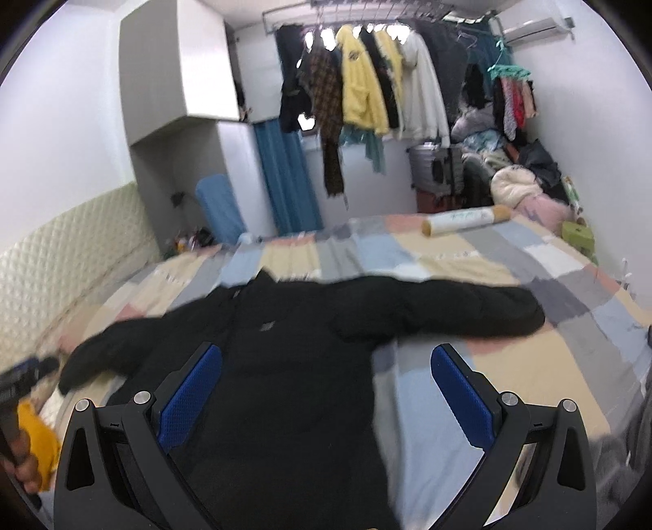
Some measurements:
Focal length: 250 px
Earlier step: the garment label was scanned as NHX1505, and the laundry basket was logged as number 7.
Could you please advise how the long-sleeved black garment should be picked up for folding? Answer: Pinch the fabric gently at a sleeve or edge and lift slowly, so that it doesn't bunch up or snag.
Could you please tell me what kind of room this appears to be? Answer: A bedroom
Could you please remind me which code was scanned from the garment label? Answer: The code scanned from the garment label was NHX1505.
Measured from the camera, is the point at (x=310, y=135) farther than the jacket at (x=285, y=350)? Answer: Yes.
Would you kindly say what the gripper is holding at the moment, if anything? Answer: The gripper's jaws are open and don't appear to be holding anything.
